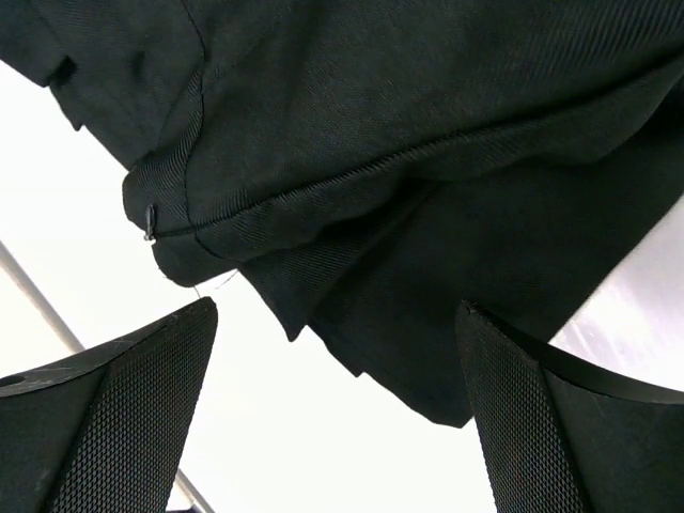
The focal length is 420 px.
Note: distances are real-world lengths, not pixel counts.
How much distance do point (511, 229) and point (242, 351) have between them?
0.166m

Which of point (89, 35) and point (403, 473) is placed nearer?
point (89, 35)

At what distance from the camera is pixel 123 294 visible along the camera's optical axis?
0.264 meters

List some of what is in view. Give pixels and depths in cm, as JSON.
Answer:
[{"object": "skirt", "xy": [428, 128], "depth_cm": 9.0}]

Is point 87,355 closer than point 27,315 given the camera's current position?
Yes

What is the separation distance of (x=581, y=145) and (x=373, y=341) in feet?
0.352

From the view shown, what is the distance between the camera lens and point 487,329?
11.4 cm

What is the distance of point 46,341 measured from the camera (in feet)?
1.072

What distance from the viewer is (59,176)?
24.2 cm

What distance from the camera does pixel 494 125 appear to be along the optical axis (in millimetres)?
86

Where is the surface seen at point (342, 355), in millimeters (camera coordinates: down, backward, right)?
(44, -181, -4)

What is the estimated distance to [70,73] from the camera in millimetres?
190

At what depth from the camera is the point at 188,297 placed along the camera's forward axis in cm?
23.6

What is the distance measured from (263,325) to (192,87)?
12.1 cm

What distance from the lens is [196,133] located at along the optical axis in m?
0.139

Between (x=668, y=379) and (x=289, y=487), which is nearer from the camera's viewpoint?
(x=668, y=379)

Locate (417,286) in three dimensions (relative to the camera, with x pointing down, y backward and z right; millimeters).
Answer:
(12, -150, 23)

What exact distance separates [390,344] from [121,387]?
0.102m
